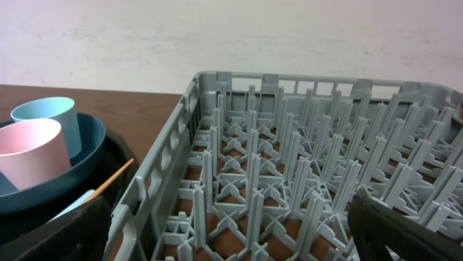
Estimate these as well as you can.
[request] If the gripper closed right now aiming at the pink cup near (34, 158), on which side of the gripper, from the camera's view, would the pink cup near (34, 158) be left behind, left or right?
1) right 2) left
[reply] 2) left
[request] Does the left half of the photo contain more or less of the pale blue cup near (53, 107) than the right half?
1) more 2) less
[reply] 1) more
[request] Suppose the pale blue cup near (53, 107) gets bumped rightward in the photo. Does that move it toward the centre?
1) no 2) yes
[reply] 2) yes
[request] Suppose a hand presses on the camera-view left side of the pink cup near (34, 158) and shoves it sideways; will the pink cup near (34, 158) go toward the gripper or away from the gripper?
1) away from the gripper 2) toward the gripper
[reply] 2) toward the gripper
